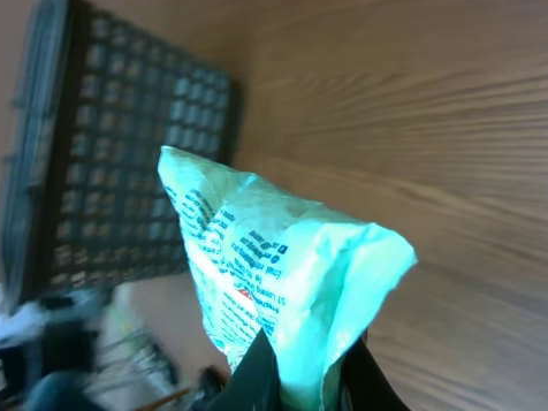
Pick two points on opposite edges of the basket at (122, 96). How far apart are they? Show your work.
Real size ≈ 34.8 cm
Edges: (93, 286), (142, 31)
Size in the image = sqrt((142 - 93)^2 + (286 - 31)^2) = 260 px
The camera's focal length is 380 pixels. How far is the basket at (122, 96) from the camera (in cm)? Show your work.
Depth = focal length * real size / size in the image = 380 * 34.8 / 260 = 50.9 cm
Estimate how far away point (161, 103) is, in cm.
52.2
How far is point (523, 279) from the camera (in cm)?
31.1
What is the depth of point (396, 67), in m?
0.42
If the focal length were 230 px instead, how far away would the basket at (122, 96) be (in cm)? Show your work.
Depth = focal length * real size / size in the image = 230 * 34.8 / 260 = 30.8 cm
